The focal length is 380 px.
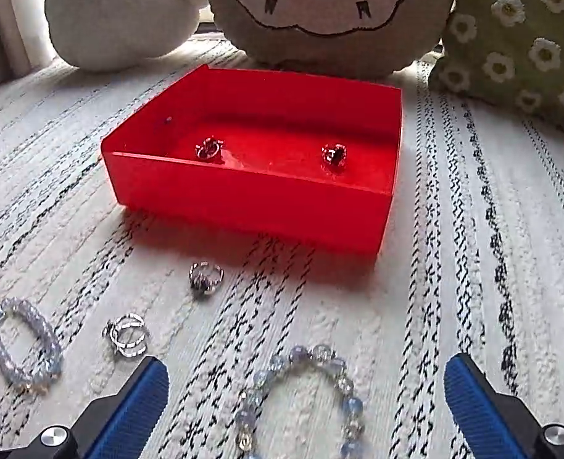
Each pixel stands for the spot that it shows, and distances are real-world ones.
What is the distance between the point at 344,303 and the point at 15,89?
74.9cm

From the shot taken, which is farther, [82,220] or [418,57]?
[418,57]

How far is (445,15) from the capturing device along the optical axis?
0.416m

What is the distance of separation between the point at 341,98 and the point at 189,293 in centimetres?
23.2

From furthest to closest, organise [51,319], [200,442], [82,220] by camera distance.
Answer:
[82,220], [51,319], [200,442]

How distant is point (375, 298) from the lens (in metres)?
0.217

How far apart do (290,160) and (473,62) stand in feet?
1.019

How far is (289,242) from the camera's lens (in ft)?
0.828

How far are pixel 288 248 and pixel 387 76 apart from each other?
1.215 ft

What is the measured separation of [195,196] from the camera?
245mm

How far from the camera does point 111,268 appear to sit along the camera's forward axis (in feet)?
0.775

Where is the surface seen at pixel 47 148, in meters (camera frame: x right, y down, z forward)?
(-0.270, -0.096, 0.370)

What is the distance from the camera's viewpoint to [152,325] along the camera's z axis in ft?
0.667

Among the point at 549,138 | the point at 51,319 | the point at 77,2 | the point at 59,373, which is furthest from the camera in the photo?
the point at 77,2

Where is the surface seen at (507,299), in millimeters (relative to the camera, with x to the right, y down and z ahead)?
(145, 44, 211)

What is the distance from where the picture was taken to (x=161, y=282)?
227 millimetres

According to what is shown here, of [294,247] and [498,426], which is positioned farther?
[294,247]

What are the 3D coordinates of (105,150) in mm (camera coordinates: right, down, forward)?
(-126, -57, 246)

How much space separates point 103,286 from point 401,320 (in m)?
0.185

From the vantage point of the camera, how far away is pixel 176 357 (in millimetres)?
189

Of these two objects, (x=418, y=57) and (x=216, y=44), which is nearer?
(x=418, y=57)

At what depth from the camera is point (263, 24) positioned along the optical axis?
1.493ft

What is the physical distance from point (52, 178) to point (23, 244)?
0.311ft
